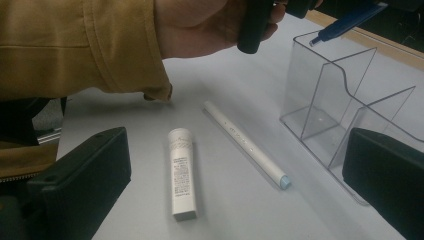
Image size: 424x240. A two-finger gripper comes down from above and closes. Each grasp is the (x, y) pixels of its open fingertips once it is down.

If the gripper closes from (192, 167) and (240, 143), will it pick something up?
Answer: No

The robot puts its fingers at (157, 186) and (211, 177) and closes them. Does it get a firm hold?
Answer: Yes

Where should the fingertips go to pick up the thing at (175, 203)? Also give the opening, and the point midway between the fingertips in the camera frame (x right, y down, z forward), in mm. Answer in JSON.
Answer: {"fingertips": [[162, 178], [205, 171]], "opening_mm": 43, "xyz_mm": [-27, 54, 213]}

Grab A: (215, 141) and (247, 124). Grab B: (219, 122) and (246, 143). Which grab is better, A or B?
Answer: A

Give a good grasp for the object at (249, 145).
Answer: [[220, 144], [255, 133]]

